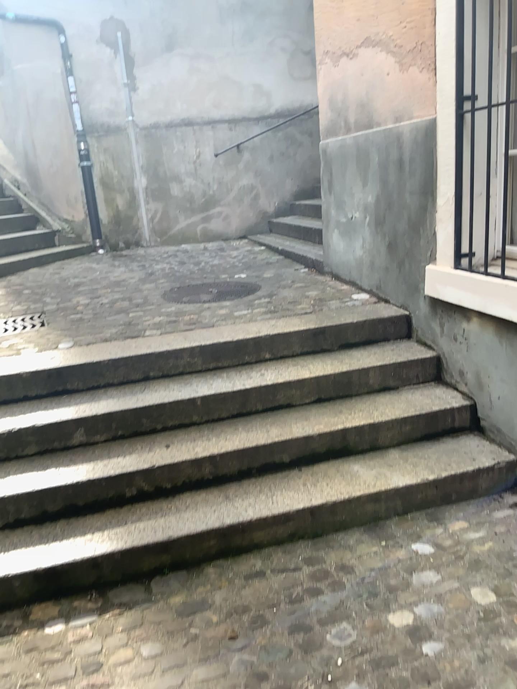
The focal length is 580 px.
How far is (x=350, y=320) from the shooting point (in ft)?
10.5

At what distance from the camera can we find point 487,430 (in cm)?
273

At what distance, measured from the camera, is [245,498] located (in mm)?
2379

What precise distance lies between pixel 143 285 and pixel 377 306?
186cm

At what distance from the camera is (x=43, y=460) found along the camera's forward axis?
99.1 inches

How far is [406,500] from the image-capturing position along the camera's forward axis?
95.7 inches

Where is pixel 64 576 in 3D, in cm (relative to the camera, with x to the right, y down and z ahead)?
(-71, 89, 213)

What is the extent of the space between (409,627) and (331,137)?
10.3ft

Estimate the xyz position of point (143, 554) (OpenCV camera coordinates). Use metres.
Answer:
(-0.44, 0.83, 2.19)

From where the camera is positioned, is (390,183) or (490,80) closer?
(490,80)

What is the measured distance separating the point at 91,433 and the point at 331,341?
133cm

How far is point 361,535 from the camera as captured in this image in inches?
90.5

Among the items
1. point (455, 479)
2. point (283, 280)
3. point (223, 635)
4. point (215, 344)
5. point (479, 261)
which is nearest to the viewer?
point (223, 635)

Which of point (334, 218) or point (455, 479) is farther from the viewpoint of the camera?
point (334, 218)

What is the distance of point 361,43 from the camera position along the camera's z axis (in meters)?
3.38

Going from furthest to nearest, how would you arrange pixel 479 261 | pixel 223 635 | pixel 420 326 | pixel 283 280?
pixel 283 280, pixel 420 326, pixel 479 261, pixel 223 635

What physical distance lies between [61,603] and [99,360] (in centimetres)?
118

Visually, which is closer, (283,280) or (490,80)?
(490,80)

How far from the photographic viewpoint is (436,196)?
2.81m

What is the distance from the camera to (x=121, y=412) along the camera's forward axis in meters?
2.69

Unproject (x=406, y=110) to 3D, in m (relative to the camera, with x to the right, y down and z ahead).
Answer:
(0.78, -1.18, 3.01)

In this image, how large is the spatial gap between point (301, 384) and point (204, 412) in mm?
498

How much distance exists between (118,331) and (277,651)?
1.89m
